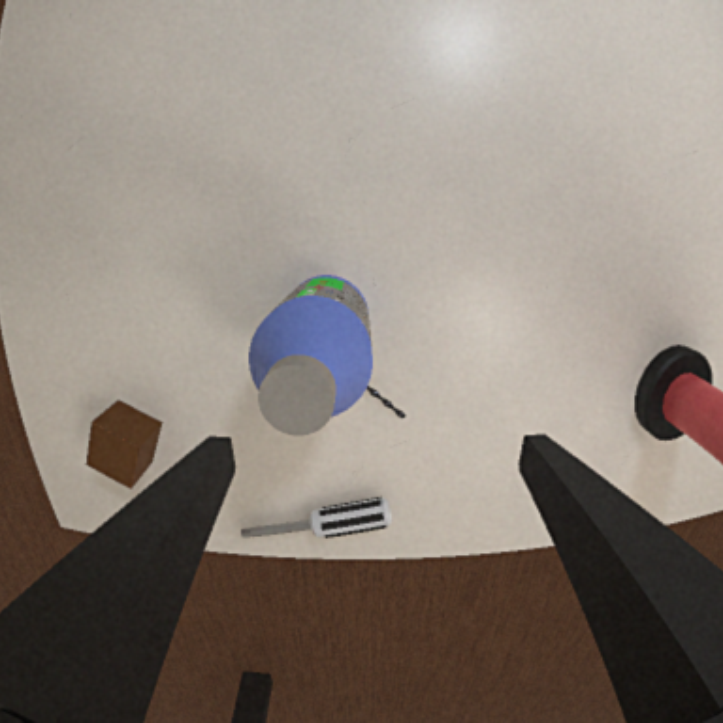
jaw tips to the bottle seen at (x=317, y=337) forward along the gripper's pointing direction (centimeters) = 6.1
L/R offset from the fingertips to the cube seen at (x=123, y=443) (centimeters) = left 19.1
end effector centering move for the screwdriver seen at (x=336, y=520) (centimeters) = left 2.6, down 16.5
the drill bit seen at (x=385, y=401) offset from the gripper tips along pointing direction (centimeters) = 18.3
